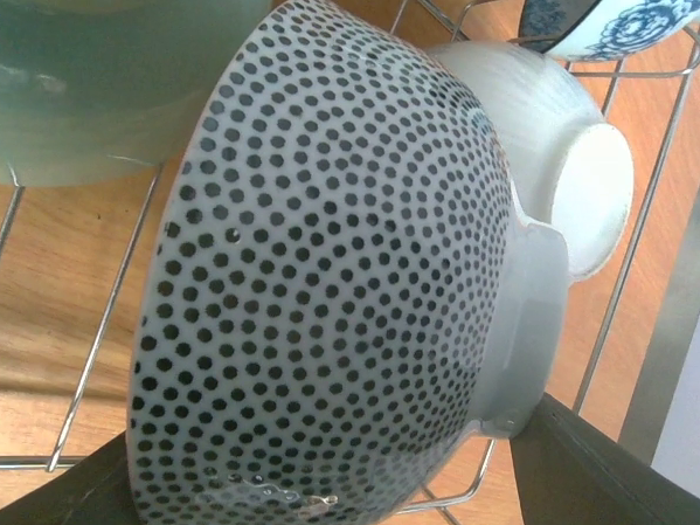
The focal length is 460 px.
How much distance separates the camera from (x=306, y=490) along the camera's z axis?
7.2 cm

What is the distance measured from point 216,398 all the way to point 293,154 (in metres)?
0.034

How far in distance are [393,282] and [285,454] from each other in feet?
0.097

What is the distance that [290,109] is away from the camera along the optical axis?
0.211ft

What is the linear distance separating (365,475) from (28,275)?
0.125 m

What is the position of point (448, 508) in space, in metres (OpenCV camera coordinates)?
(0.066, 0.165, 0.308)

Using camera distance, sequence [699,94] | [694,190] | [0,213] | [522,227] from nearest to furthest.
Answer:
[522,227] → [0,213] → [699,94] → [694,190]

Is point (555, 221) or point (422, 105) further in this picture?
point (555, 221)

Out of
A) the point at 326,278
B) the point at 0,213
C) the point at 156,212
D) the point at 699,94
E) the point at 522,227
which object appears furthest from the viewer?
the point at 699,94

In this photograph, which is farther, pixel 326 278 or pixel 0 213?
pixel 0 213

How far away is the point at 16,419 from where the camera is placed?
14.8 centimetres

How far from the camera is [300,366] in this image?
6.3 cm

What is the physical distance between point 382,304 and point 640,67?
0.382m

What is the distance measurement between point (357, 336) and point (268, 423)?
17 mm

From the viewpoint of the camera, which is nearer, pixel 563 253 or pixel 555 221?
pixel 563 253

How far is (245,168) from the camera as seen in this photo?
0.060 metres

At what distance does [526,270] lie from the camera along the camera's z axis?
84 mm

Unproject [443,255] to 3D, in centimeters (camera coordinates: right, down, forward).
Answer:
(1.4, -0.1, 7.0)

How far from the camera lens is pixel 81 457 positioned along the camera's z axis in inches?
6.37

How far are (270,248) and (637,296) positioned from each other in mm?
461

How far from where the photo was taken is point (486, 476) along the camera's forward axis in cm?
32.9

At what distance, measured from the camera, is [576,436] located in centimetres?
7.1

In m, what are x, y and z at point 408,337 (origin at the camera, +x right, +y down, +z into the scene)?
(0.009, 0.011, 0.069)
